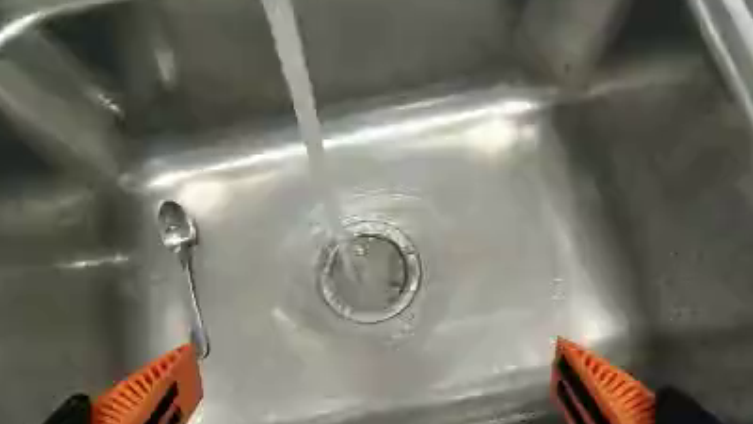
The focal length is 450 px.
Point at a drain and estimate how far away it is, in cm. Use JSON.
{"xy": [373, 287], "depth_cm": 49.4}
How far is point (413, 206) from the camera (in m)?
0.506
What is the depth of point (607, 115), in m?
0.433
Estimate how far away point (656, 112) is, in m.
0.374
